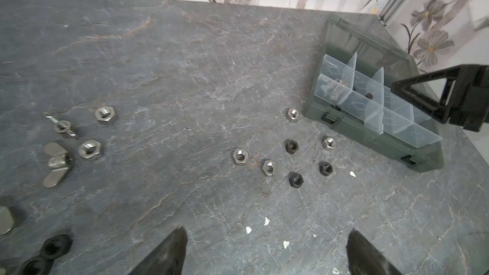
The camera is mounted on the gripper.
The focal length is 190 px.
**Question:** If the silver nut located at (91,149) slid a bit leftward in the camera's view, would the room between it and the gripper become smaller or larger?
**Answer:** larger

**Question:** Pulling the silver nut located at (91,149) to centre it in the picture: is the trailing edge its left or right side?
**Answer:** left

